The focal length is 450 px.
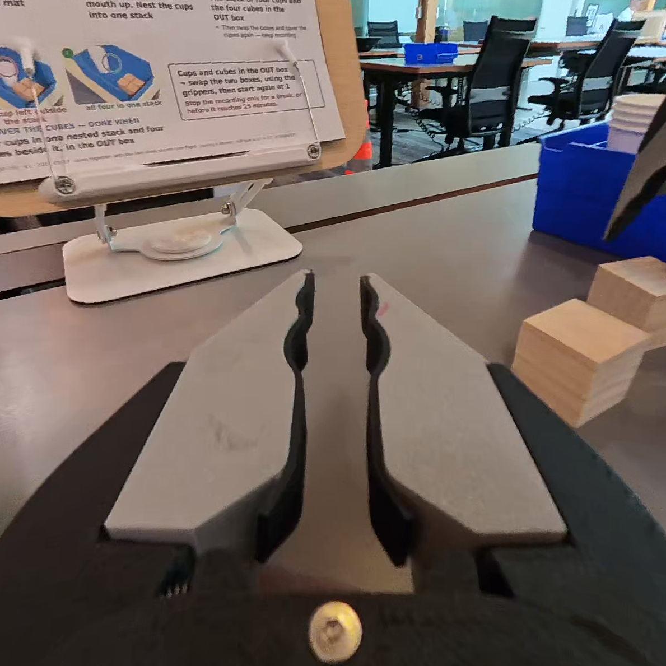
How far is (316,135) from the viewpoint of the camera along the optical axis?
1.287 feet

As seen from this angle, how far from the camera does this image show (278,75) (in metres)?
0.37

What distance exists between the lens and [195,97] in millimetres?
344

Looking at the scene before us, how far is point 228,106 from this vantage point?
1.169ft

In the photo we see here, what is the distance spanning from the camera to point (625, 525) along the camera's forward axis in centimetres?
6.5

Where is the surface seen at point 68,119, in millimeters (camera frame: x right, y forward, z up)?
(-181, 307, 147)

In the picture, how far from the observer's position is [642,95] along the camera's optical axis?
478 millimetres

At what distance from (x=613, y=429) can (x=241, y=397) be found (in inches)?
10.33

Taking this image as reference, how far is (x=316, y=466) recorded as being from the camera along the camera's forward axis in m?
0.25

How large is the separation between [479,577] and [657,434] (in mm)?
265

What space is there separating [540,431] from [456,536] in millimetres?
27

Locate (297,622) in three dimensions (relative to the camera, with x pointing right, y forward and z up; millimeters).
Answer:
(-4, 52, -32)

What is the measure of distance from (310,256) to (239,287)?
0.09m

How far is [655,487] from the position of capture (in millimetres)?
236

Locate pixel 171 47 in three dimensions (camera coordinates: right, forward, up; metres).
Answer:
(-0.120, 0.331, 0.213)

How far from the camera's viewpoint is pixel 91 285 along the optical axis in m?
0.42
